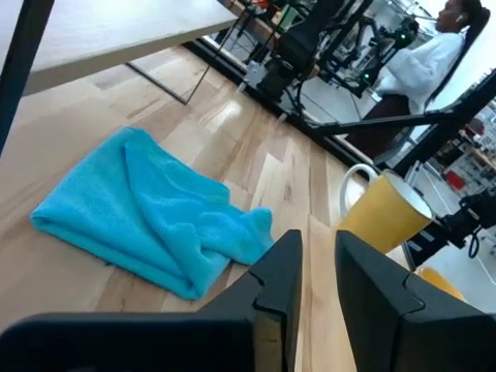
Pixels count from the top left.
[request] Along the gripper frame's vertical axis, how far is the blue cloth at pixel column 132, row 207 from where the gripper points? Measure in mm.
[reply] 54 mm down
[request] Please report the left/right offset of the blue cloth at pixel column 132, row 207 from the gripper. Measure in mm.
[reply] 144 mm to the left
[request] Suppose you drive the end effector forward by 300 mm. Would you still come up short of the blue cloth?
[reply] no
